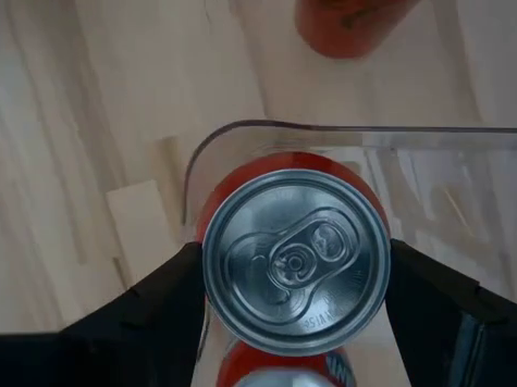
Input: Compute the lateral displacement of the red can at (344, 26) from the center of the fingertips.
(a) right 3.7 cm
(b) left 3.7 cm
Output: (a) right 3.7 cm
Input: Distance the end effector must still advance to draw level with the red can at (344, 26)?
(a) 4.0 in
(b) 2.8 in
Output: (a) 4.0 in
